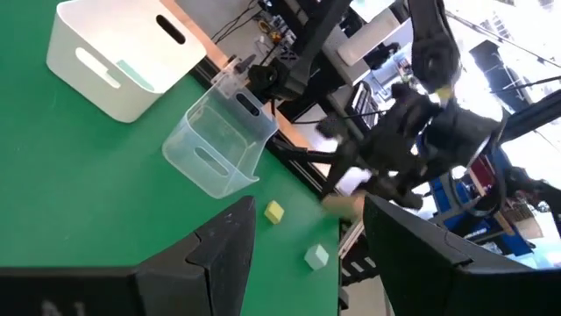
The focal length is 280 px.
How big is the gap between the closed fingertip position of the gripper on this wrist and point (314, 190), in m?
0.58

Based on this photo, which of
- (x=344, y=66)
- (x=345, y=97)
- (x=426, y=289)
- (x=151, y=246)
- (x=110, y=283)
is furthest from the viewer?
(x=345, y=97)

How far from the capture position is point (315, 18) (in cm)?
51.8

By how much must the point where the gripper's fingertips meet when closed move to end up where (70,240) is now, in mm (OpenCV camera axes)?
(-222, 60, 170)

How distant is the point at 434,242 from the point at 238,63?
620 mm

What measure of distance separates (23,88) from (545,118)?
30.43 inches

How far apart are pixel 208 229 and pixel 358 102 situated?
3.614ft

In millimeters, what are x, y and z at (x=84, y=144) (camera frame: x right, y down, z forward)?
(-238, -19, 338)

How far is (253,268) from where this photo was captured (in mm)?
434

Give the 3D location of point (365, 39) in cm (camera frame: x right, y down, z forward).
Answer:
(28.5, -41.6, 96.8)

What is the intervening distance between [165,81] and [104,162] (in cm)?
18.4

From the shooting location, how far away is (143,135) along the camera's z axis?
40.7 centimetres

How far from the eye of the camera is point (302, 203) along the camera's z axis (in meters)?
0.63

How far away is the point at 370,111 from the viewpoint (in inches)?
45.57

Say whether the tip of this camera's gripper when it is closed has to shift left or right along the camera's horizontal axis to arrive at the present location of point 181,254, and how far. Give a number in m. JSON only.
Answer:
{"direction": "left", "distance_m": 0.033}

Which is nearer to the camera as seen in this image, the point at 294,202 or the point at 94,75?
the point at 94,75

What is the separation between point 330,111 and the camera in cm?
100.7

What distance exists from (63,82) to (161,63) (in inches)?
6.10

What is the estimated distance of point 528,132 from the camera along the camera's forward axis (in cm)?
51.0

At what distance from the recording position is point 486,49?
3746 mm

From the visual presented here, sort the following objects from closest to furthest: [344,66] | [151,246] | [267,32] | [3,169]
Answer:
[3,169] < [151,246] < [344,66] < [267,32]

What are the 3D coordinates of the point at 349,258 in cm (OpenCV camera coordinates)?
(18.4, 27.1, 78.4)

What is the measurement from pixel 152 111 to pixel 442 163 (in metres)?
0.42

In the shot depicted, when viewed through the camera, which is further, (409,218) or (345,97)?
(345,97)

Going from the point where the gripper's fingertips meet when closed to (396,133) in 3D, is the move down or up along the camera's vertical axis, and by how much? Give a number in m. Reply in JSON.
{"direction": "up", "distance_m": 0.055}

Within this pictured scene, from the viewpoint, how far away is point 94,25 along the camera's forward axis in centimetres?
37.5

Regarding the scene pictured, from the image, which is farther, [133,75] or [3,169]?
[133,75]
